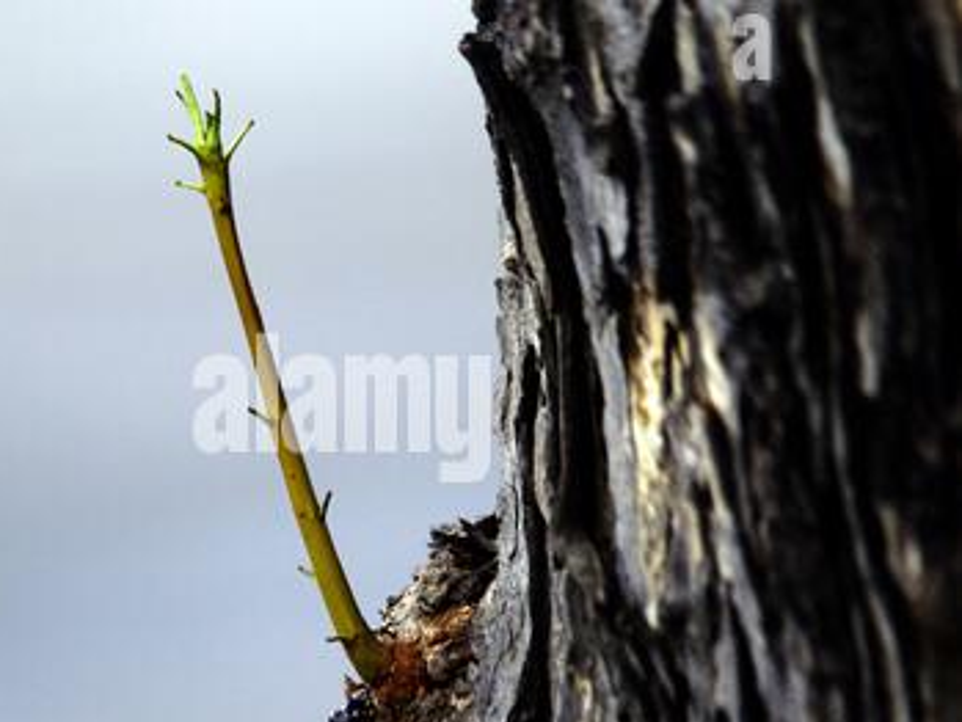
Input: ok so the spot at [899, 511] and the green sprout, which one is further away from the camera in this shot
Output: The green sprout is the more distant one.
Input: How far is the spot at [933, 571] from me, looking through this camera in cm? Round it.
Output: It's 37 centimeters away.
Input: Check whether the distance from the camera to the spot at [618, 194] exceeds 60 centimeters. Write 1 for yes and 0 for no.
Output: 0
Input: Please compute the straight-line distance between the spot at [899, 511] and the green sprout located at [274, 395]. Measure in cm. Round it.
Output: That's roughly 15 centimeters.
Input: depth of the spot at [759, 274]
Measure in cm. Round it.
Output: The spot at [759, 274] sits about 38 centimeters away.
